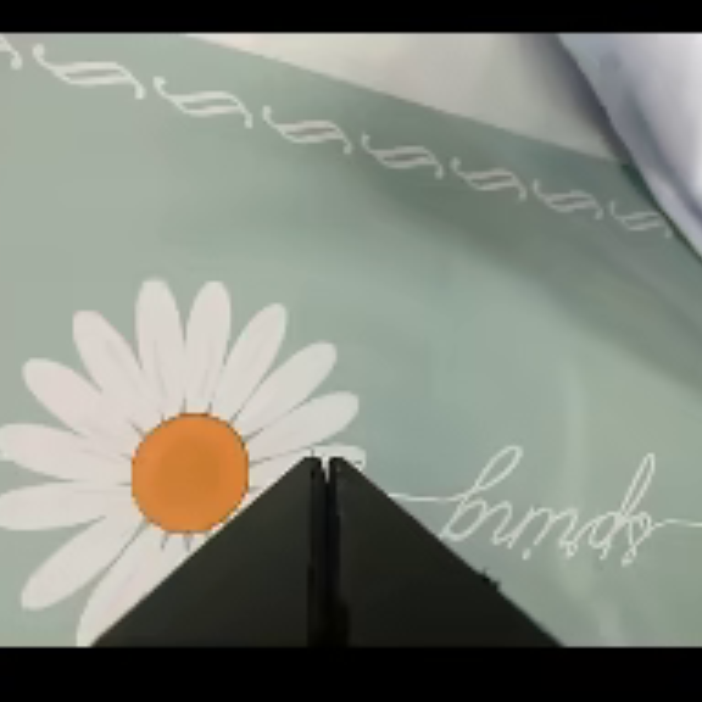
What's the spatial distance between the surface at column 104, row 148 and the surface at column 133, row 586?
Answer:
0.13 m.
What's the spatial distance between the surface at column 422, row 100 and the surface at column 301, row 407?
Answer:
0.11 m.
What's the spatial distance between the surface at column 34, row 67 and the surface at column 5, row 510?
Answer:
0.13 m.
Please verify whether the lens is less than 0.6 m from the surface at column 422, row 100. Reply YES or NO.
Answer:
YES.
Say the depth of the surface at column 5, row 510.
Answer:
0.25 m.
If I'm looking through this camera, how far away is the surface at column 34, row 67?
Answer:
0.25 m.
Is the surface at column 133, row 586 at less than 0.1 m from the camera? Reply YES or NO.
Answer:
NO.
